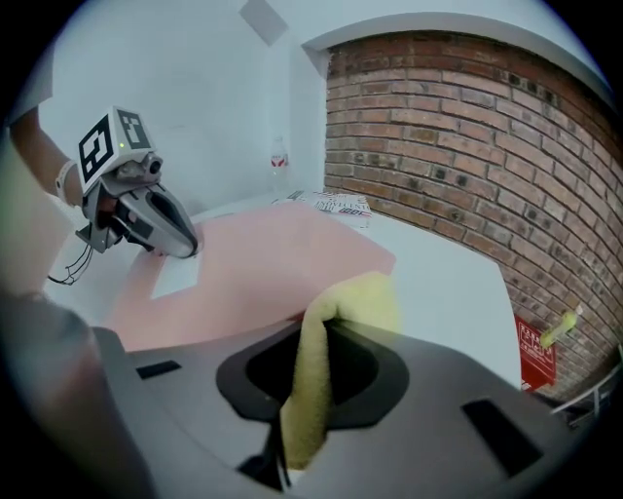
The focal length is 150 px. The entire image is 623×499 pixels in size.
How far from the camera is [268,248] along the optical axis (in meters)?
0.165

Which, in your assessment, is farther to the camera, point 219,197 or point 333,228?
point 219,197

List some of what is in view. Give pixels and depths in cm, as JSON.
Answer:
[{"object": "cloth", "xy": [335, 313], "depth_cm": 10.2}]

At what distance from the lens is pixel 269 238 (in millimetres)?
182

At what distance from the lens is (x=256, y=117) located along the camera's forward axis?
0.475 metres

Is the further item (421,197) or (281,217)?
(421,197)

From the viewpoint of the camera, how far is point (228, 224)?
0.704 ft

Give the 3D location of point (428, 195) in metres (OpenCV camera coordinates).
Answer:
(0.403, -0.186, 0.424)

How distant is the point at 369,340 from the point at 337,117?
0.757 meters

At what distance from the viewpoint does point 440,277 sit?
7.76 inches

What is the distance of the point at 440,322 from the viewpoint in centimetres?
13.7

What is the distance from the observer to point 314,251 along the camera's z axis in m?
0.159

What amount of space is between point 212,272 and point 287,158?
1.755ft

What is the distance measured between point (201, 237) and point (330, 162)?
2.103 ft

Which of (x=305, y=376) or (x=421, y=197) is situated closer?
(x=305, y=376)

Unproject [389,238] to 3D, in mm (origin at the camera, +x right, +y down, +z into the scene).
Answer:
(161, -21, 292)

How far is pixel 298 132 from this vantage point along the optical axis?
0.506 m

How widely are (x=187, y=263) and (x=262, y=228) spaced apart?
4.23 inches
